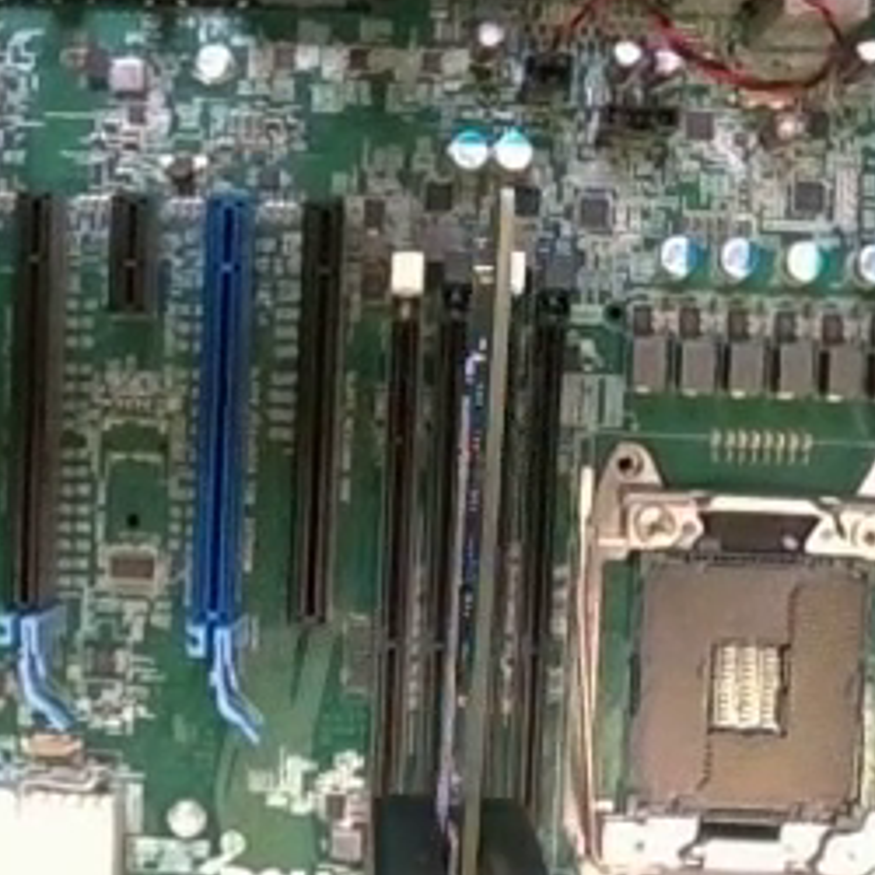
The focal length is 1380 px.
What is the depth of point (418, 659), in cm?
30.0
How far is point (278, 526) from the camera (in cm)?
30.2
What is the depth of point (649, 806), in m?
0.299
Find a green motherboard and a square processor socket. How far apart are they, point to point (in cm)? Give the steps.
Green motherboard: at (761, 285), depth ≈ 29.6 cm
Square processor socket: at (754, 645), depth ≈ 29.8 cm
Offset across the image ≈ 7.8 cm
Depth offset = 29.8 − 29.6 = 0.2 cm
Distance = √(offset across the image² + depth offset²) = √(7.8² + 0.2²) = 7.8 cm
